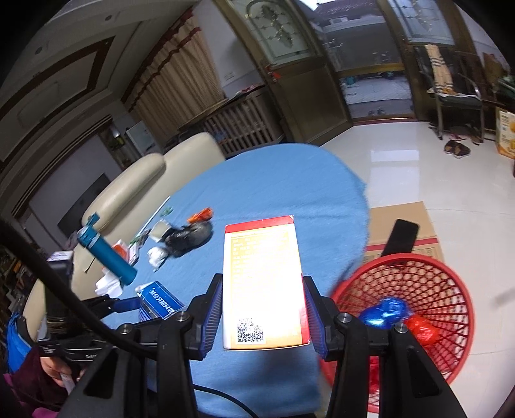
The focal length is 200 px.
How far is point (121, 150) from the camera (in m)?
3.44
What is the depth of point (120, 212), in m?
0.75
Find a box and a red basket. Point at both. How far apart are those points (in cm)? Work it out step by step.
Box: pixel (263, 301), depth ~ 10.4 cm
Red basket: pixel (419, 285), depth ~ 25.0 cm
Gap across the image ~ 27.9 cm
Depth gap = 25.0 - 10.4 = 14.6 cm
Straight-line distance = sqrt(gap across the image**2 + depth gap**2) = sqrt(27.9**2 + 14.6**2) = 31.5 cm
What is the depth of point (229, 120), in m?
2.12
